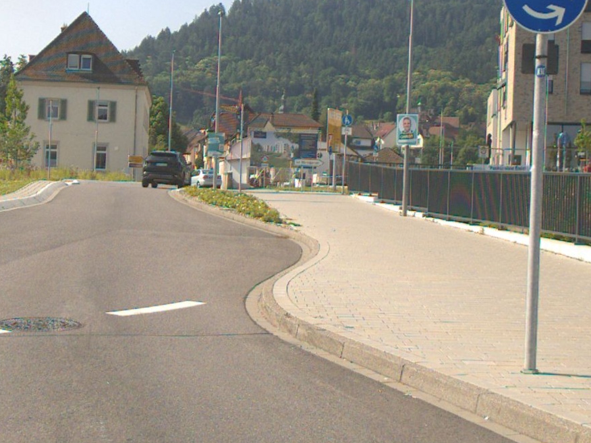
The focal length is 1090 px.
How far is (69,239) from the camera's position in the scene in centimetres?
1776

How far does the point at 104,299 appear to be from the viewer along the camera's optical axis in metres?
11.5

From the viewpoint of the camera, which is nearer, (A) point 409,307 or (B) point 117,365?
(B) point 117,365

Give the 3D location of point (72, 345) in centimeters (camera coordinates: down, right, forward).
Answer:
(94, -176, 855)

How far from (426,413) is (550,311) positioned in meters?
4.46

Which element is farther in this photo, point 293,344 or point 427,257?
point 427,257

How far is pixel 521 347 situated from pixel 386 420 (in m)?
2.14

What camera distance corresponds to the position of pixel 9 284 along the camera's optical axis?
1223cm

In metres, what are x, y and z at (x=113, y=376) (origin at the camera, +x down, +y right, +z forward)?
(1.01, -1.23, 7.36)

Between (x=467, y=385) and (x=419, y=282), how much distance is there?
5869 mm

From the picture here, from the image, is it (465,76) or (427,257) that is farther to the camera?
(427,257)

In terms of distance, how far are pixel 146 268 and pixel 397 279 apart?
11.6ft

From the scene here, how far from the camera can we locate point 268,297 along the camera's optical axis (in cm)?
1137

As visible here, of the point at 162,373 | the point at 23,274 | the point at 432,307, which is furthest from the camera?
the point at 23,274

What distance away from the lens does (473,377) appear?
24.3 feet

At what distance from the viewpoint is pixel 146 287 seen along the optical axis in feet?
41.3

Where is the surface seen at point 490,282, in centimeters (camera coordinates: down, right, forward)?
(69, 232, 1340)

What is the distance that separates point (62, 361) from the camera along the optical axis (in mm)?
7972

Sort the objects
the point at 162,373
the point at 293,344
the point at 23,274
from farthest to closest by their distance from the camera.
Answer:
the point at 23,274, the point at 293,344, the point at 162,373

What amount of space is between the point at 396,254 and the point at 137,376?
987 centimetres

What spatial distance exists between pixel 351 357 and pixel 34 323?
9.65 ft

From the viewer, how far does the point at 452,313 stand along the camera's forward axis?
1057cm

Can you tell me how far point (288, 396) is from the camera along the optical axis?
7076mm
